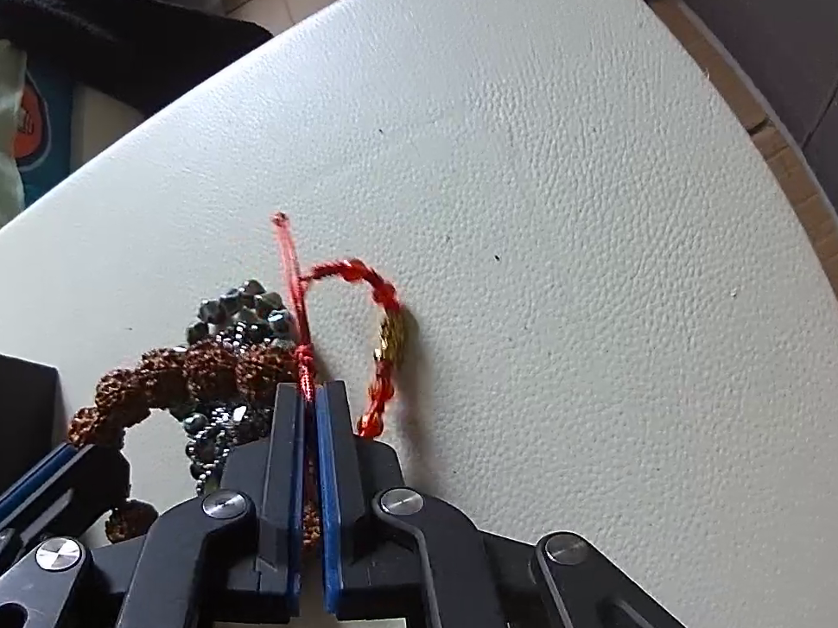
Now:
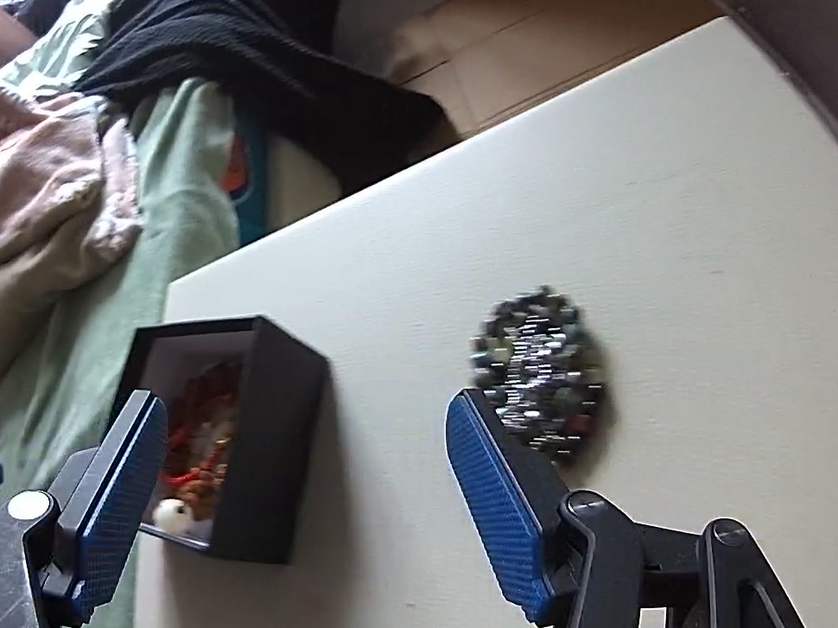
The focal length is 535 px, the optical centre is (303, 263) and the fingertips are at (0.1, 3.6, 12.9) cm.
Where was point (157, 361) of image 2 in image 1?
out of view
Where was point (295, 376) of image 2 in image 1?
[6, 395]
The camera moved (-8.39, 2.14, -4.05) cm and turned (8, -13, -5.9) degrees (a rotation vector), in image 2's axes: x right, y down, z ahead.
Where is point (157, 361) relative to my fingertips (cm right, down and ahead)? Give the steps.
In image 1: out of view, so can't triangulate
Depth by eye ≈ 31.0 cm
Right of the camera ≈ -8.8 cm
Down from the camera ≈ 5.9 cm
Offset = (right, down, depth) - fingertips = (-8.8, 5.9, 31.0) - (0.1, 3.6, 12.9) = (-8.9, 2.3, 18.1) cm
Between the fingers? no
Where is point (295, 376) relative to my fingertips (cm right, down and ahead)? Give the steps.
In image 1: (6, 395)
Lens distortion: too large to triangulate
Depth by eye ≈ 25.6 cm
Right of the camera = (x - centre x) · depth / focal length = (295 - 303) · 25.6 / 535 = -0.4 cm
Down from the camera = (y - centre y) · depth / focal length = (376 - 263) · 25.6 / 535 = 5.4 cm
Offset = (right, down, depth) - fingertips = (-0.4, 5.4, 25.6) - (0.1, 3.6, 12.9) = (-0.5, 1.8, 12.7) cm
Between the fingers? no
